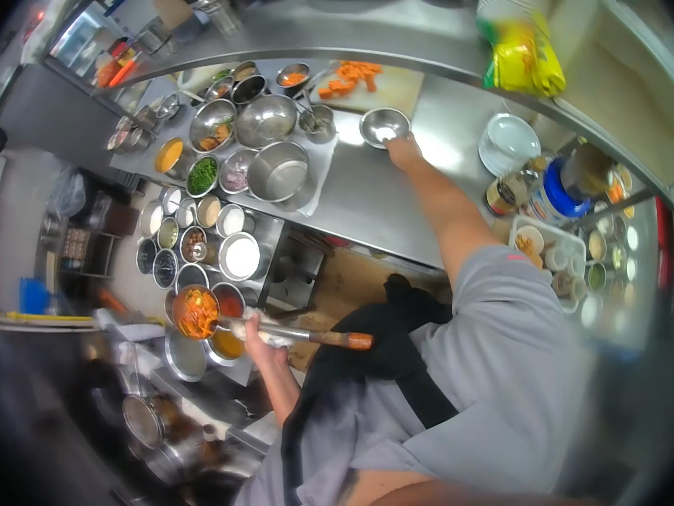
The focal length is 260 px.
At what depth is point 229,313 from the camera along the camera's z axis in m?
0.79

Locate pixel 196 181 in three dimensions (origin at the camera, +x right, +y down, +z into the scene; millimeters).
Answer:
(-524, -258, 836)

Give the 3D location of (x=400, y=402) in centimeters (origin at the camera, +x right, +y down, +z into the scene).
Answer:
(5.7, 13.9, 20.5)

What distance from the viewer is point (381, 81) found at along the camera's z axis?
79.7 centimetres

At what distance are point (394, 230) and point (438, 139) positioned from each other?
1.132ft

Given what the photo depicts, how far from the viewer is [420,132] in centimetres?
77.7

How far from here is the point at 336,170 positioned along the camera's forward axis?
837 mm

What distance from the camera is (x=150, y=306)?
1757mm

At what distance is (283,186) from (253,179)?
10.4cm

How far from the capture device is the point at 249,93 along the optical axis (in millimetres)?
915

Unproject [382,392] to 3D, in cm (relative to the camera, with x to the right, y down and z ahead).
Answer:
(4.5, 14.2, 23.3)

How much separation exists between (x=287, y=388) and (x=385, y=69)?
1071 millimetres

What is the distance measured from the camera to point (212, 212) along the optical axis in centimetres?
88.4

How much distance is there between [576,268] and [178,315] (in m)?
1.07

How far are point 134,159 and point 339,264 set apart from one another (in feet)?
4.33

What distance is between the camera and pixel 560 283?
0.47 m

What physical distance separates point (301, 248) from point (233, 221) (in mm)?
601

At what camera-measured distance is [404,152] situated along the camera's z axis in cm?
64.7
